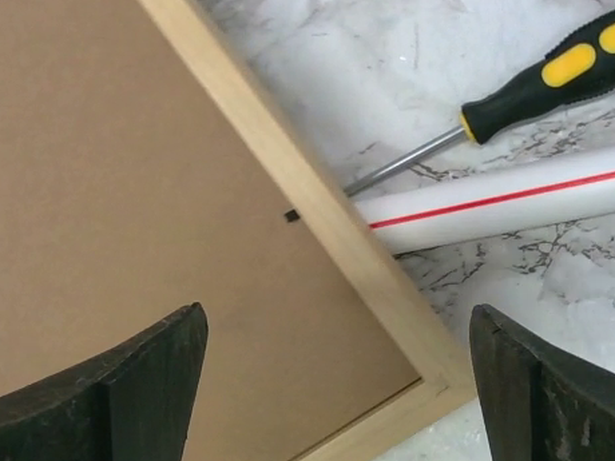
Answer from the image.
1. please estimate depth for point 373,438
Roughly 8.1 in
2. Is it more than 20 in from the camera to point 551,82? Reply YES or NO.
NO
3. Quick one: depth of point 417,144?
Roughly 9.0 in
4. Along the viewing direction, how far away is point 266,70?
Roughly 10.0 in
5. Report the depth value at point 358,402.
Roughly 8.3 in
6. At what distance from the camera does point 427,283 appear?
Roughly 9.0 in
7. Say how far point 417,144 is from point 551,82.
Roughly 2.4 in
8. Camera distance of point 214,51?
Roughly 8.1 in
